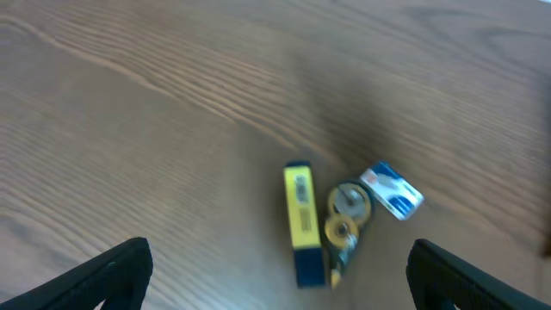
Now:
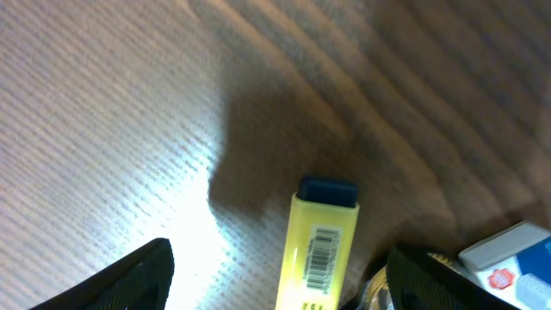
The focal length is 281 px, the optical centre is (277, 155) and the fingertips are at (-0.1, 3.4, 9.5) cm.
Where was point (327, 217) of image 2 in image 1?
[298, 171]
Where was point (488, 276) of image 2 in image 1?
[367, 179]
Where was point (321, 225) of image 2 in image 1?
[296, 174]
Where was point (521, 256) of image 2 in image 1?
[373, 168]
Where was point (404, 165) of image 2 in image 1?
[324, 155]
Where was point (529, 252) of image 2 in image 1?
[376, 167]
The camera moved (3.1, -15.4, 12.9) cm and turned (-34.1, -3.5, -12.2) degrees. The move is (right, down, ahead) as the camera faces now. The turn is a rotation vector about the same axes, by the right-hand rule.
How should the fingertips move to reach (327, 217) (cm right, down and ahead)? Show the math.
In image 1: (298, 171)
Lens distortion: small
With the camera's turn undone = (298, 171) rotated by (34.1, 3.5, 12.2) degrees = (336, -4)
Shift in y = -4 − 217 = -221 px
Pixels from centre = -4 − 155 = -159 px
Depth = (focal length × move down − pixels from centre × move ahead) / shift = (281 × (-15.4) − (-159) × 12.9) / (-221) = (-4327.4 − (-2051.1)) / (-221) = -2276.3 / (-221) = 10.3 cm
Right of the camera = (x − centre x) × depth / focal length = (327 − 277) × 10.3 / 281 = 1.8 cm
Down from the camera = (y − centre y) × depth / focal length = (217 − 155) × 10.3 / 281 = 2.3 cm
Offset = (right, down, depth) − fingertips = (1.8, 2.3, 10.3) − (-0.1, 3.4, 9.5) = (1.9, -1.1, 0.8) cm
If I closed now, would that point be between the fingertips? maybe
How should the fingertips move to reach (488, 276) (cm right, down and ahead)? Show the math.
In image 1: (367, 179)
Lens distortion: small
With the camera's turn undone = (367, 179) rotated by (34.1, 3.5, 12.2) degrees = (410, 23)
Shift in y = 23 − 276 = -253 px
Pixels from centre = 23 − 155 = -132 px
Depth = (focal length × move down − pixels from centre × move ahead) / shift = (281 × (-15.4) − (-132) × 12.9) / (-253) = (-4327.4 − (-1702.8)) / (-253) = -2624.6 / (-253) = 10.4 cm
Right of the camera ≈ 7.9 cm
Down from the camera ≈ 4.6 cm
Offset = (right, down, depth) − fingertips = (7.9, 4.6, 10.4) − (-0.1, 3.4, 9.5) = (8.0, 1.2, 0.9) cm
If I closed now, would that point be between the fingertips? no
